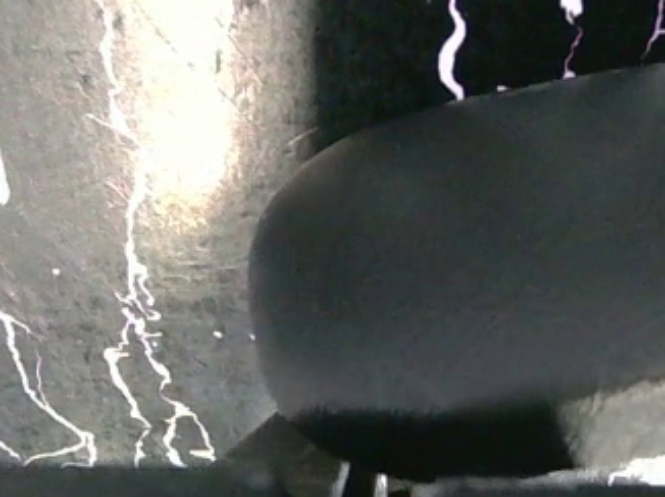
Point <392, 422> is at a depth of 84 millimeters.
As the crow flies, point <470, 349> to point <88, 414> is 135 millimeters.
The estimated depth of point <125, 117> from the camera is 148 millimeters.
